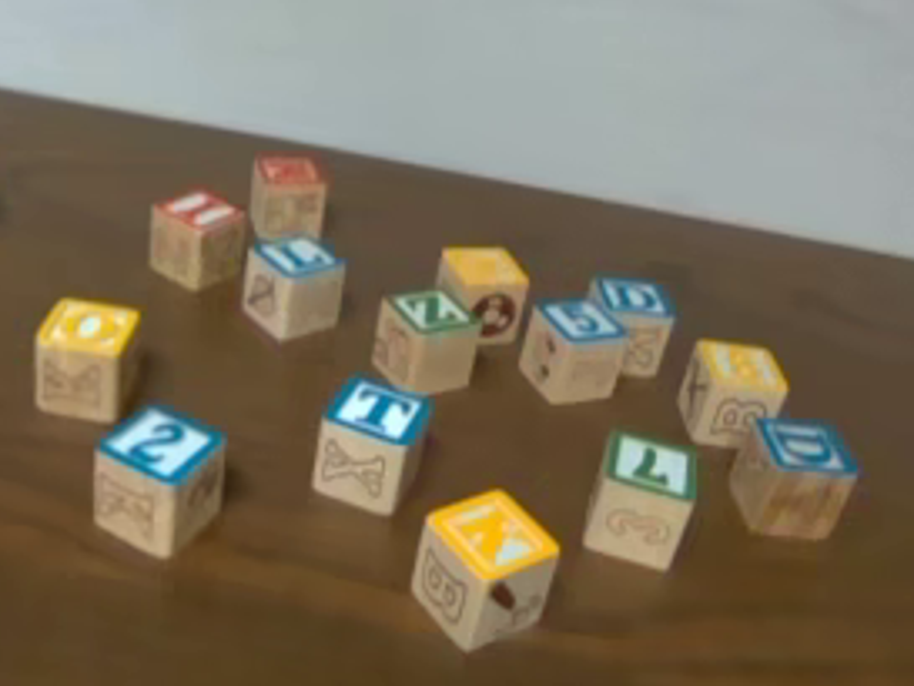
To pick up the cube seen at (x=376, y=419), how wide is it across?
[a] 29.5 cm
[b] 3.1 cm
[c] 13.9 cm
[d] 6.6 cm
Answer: [b] 3.1 cm
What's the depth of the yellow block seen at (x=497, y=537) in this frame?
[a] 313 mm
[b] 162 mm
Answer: [a] 313 mm
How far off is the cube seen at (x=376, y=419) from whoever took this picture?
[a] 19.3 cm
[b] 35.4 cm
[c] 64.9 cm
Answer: [b] 35.4 cm
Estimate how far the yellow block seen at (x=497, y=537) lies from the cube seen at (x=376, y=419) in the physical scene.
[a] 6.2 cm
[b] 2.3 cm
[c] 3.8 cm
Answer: [a] 6.2 cm
